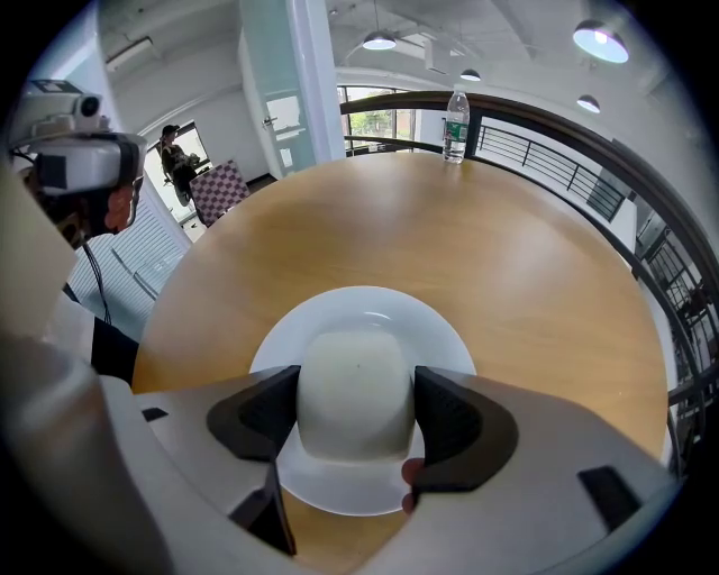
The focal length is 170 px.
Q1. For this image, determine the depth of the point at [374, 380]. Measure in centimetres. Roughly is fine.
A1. 7

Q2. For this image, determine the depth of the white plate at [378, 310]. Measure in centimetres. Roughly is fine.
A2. 13

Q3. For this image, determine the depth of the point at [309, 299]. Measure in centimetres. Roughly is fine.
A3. 16

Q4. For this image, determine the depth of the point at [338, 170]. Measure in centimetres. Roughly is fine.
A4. 40

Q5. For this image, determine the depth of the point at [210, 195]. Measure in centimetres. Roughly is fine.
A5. 138

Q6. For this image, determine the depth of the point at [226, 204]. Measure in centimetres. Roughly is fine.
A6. 154

